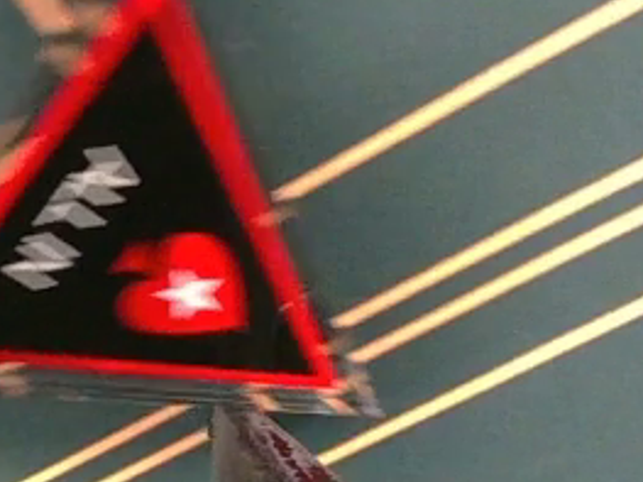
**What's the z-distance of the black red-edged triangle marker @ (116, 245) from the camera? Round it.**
Roughly 5 in

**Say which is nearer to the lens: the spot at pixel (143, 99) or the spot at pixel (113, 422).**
The spot at pixel (143, 99)

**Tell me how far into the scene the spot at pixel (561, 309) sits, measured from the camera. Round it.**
Roughly 6 in

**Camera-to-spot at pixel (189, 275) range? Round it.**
Roughly 5 in

